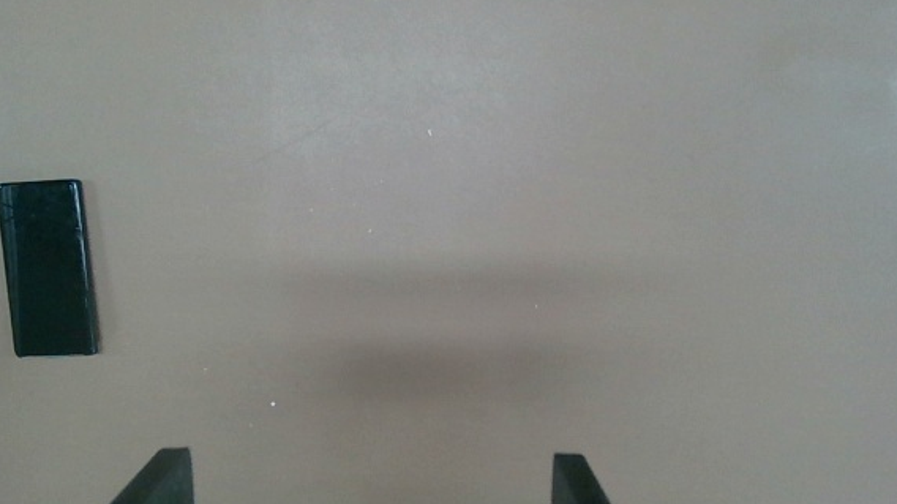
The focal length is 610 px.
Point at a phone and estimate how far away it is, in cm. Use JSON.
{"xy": [41, 214], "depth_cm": 53.0}
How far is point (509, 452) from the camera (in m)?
0.570
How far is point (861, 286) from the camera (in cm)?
55.4
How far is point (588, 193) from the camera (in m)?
0.540
